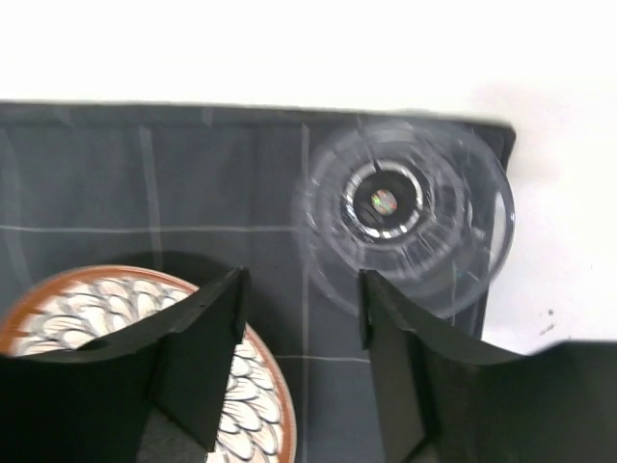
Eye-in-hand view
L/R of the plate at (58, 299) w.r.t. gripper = left
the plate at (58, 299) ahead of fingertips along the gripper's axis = 3.6 centimetres
